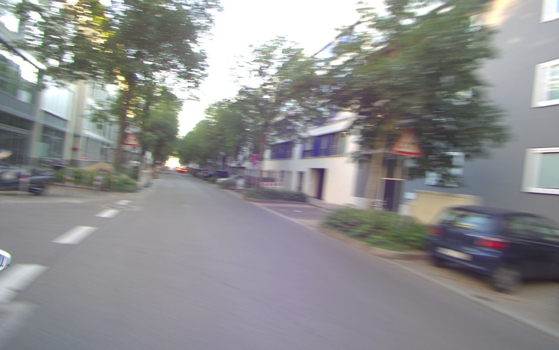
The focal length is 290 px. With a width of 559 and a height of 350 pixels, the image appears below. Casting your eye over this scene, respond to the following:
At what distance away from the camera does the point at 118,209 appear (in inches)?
369

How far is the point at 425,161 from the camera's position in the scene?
8710mm

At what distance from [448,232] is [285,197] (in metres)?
14.6

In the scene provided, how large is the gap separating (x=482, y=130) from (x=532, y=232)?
8.85ft

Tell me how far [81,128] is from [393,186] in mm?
29742

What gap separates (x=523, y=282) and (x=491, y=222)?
79.5 inches

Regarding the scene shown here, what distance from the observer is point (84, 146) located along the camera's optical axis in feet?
99.5

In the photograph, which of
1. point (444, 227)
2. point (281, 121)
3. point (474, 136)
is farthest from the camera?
point (281, 121)

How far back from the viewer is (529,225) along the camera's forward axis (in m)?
5.79

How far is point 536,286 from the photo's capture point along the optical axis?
6145 millimetres

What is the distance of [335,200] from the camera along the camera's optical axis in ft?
70.2

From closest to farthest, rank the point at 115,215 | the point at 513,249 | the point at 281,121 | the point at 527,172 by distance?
the point at 513,249 < the point at 115,215 < the point at 527,172 < the point at 281,121

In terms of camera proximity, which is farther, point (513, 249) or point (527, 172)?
point (527, 172)

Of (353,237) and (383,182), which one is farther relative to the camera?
(383,182)

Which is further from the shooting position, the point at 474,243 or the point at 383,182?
the point at 383,182

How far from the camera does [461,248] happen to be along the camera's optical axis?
19.1 ft

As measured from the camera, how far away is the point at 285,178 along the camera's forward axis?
31053mm

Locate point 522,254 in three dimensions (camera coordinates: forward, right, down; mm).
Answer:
(5481, 4609, 1306)

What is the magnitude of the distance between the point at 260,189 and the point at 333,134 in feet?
24.7

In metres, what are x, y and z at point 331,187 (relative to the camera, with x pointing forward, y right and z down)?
(22.09, 3.93, 0.35)

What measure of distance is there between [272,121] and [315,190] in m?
9.07

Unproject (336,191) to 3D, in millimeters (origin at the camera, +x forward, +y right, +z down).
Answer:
(21358, 4159, 643)

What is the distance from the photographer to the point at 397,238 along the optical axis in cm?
749
